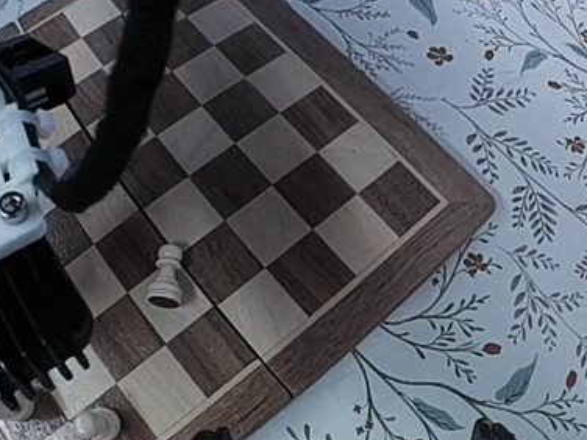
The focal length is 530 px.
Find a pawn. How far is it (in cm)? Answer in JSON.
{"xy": [164, 294], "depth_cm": 21.7}
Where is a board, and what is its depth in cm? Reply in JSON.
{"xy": [311, 203], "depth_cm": 25.9}
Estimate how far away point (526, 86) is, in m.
0.341
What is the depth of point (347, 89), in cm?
29.3
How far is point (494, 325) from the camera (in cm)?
26.7
